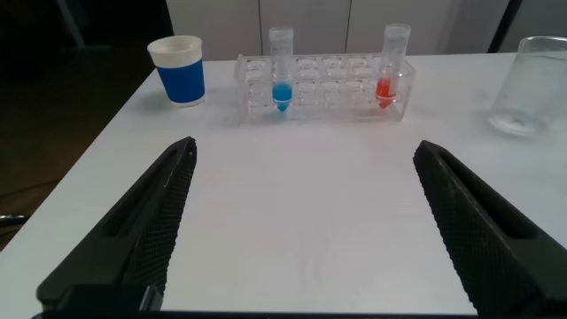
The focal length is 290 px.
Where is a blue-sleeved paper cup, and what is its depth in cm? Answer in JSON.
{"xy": [175, 53], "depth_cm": 39.7}
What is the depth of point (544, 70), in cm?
33.0
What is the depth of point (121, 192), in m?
0.320
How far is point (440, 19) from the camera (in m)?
1.025
